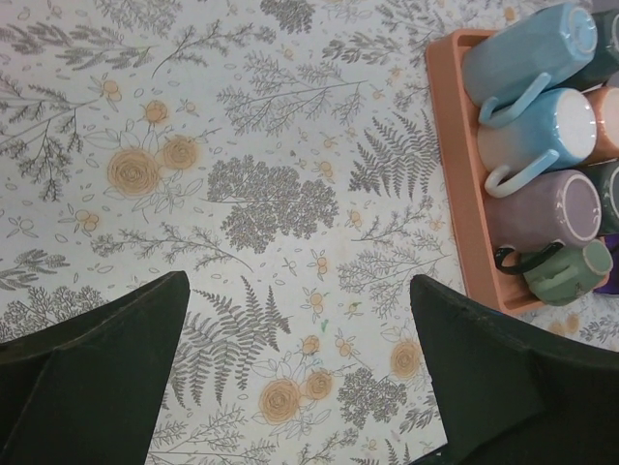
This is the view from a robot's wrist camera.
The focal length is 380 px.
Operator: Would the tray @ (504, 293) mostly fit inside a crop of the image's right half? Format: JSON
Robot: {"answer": "yes"}
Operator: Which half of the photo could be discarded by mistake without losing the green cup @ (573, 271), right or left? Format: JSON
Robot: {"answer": "left"}
